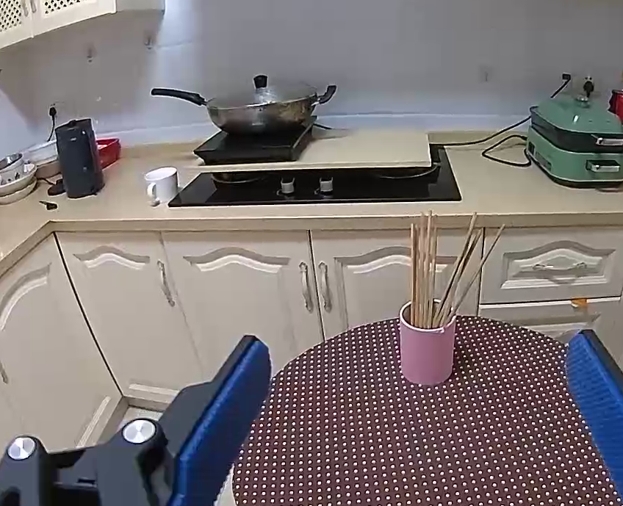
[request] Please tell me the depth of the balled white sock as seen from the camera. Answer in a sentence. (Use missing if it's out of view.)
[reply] missing
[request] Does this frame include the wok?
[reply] yes
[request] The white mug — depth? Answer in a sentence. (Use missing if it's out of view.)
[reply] That's 1178 mm.
